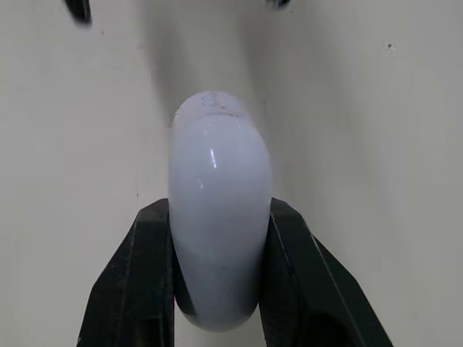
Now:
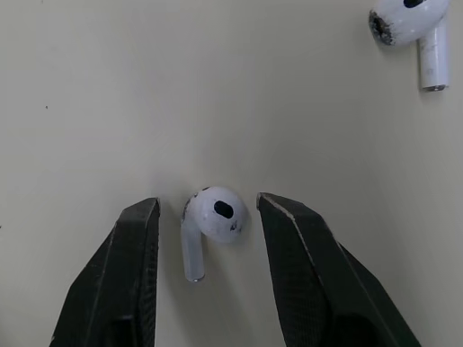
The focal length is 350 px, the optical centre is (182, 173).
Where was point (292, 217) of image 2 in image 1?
on the gripper
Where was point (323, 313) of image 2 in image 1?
on the gripper
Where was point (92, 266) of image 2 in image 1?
on the gripper
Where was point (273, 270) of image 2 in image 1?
on the gripper
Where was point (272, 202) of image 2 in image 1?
on the gripper
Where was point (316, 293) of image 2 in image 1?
on the gripper
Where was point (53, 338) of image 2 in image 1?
on the gripper
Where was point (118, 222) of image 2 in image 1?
on the gripper
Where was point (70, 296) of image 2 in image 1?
on the gripper
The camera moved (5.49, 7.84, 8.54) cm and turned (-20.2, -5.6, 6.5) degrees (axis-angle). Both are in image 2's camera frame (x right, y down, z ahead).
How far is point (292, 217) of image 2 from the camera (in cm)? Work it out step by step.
Match in image 1: it moves with the camera, so can't triangulate
Depth by eye ≈ 7.7 cm
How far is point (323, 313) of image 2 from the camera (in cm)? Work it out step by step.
Match in image 1: it moves with the camera, so can't triangulate
Depth by eye ≈ 6.0 cm
